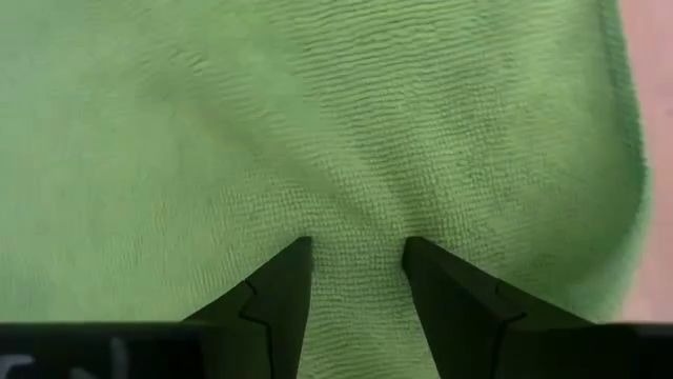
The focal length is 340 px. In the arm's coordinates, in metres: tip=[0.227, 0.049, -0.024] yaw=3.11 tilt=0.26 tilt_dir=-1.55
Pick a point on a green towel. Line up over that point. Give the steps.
Green towel: at (225, 126)
Spot straight below the gripper: (367, 249)
Gap right in the image ~ -0.043 m
Gap up in the image ~ 0.039 m
Image right, in the arm's axes = (cos(yaw), sin(yaw)) = (cos(3.11), sin(3.11)) = (-1.000, 0.032)
Image up, in the arm's axes = (-sin(yaw), cos(yaw)) = (-0.032, -1.000)
Move = gap right * image right + gap up * image up = -0.043 * (-1.000, 0.032) + 0.039 * (-0.032, -1.000) = (0.042, -0.040) m
Target = tip + move = (0.227, 0.049) + (0.042, -0.040) = (0.269, 0.009) m
Distance to move = sqrt(0.042**2 + (-0.040)**2) = 0.058 m
Lined up already (within 0.02 m)? 0.058 >= 0.02, so no
